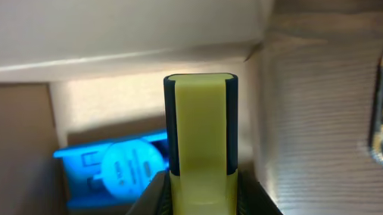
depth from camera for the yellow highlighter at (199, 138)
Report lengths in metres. Maybe 0.077 metres.
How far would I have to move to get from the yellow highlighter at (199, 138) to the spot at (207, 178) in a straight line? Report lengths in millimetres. Somewhere around 14 millimetres.
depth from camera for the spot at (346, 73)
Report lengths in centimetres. Close to 19.0 centimetres.
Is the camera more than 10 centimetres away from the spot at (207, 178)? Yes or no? no
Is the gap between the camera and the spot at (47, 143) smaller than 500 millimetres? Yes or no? yes
